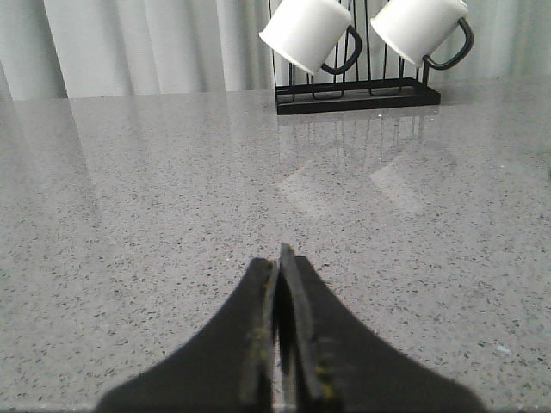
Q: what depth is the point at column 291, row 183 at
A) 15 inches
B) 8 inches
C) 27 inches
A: A
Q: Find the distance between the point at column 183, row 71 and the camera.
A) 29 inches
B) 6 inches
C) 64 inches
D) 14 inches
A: A
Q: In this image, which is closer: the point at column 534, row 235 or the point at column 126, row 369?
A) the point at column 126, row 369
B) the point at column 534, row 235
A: A
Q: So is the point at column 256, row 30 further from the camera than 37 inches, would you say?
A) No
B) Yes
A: A
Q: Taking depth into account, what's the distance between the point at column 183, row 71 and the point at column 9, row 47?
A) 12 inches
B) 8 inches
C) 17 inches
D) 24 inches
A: A
